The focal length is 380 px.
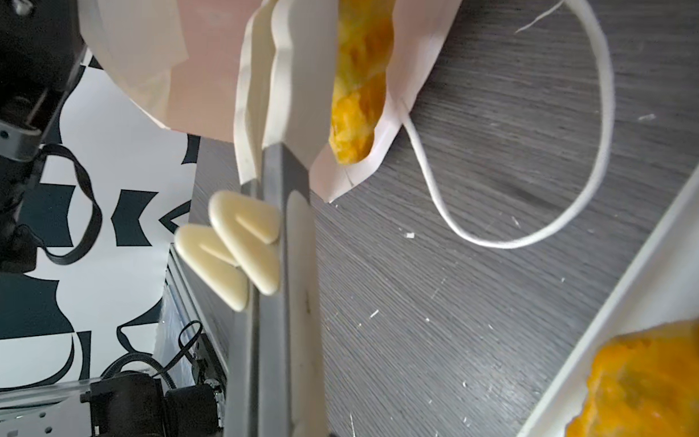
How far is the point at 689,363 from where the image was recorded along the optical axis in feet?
0.361

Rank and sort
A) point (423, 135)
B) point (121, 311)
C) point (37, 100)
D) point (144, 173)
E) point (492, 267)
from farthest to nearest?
point (121, 311) → point (144, 173) → point (423, 135) → point (492, 267) → point (37, 100)

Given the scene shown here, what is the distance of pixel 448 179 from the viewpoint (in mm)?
225

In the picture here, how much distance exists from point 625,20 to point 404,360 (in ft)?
0.593

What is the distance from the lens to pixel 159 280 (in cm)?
66.1

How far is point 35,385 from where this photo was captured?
588 mm

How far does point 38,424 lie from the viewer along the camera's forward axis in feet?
1.028

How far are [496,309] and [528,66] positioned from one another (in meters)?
0.107

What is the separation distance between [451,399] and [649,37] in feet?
0.555

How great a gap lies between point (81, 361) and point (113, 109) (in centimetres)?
44.4

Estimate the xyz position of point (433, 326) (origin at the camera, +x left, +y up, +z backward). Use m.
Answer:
(-0.045, -0.058, -0.229)

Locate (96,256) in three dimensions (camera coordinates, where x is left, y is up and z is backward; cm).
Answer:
(42.4, -5.9, -57.2)

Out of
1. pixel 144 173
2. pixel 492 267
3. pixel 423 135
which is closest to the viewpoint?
pixel 492 267

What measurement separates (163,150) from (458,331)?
535 mm

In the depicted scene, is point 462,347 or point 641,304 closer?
point 641,304

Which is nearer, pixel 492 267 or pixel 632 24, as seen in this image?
pixel 632 24

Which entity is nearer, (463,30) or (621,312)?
(621,312)

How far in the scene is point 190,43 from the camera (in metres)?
0.182

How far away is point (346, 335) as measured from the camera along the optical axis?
284 mm

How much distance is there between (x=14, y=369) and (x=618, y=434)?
2.632 feet

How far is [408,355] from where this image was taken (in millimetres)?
241

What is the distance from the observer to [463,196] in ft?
0.716

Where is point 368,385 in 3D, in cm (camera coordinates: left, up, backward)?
(-1.1, -10.7, -26.4)
